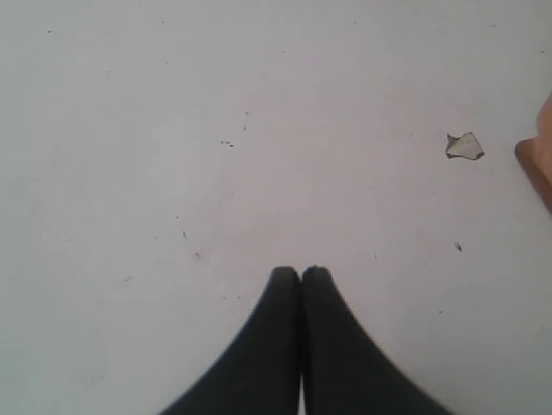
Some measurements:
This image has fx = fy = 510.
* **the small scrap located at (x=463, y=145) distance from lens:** 11 in
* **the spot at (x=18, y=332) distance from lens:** 9 in
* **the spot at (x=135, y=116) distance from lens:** 12 in
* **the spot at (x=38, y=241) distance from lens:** 10 in
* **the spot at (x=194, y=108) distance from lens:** 12 in
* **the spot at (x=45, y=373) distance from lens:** 9 in
